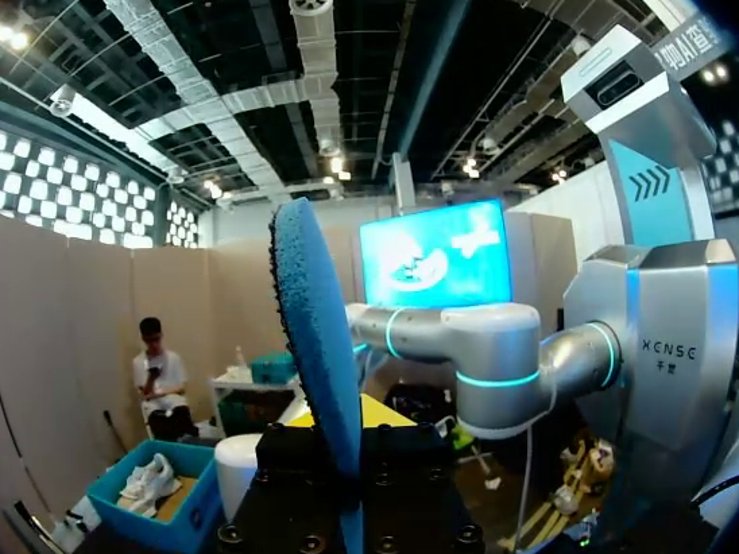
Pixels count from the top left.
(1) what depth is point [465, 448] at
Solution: 1.877 m from the camera.
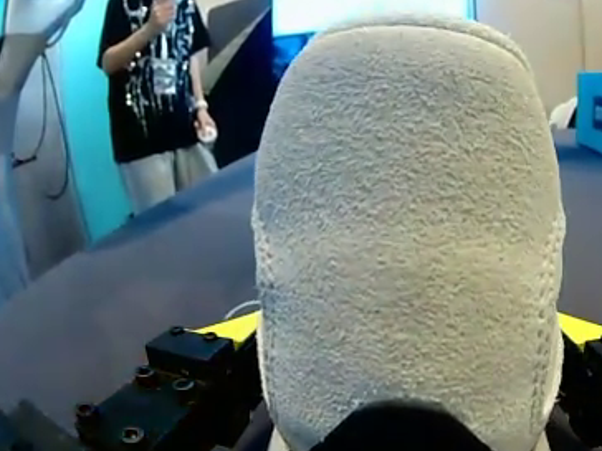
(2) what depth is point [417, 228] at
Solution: 0.055 m from the camera.
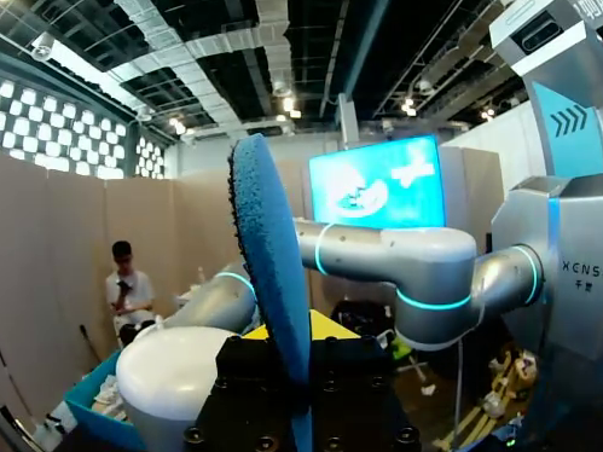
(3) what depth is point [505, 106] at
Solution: 5.327 m from the camera.
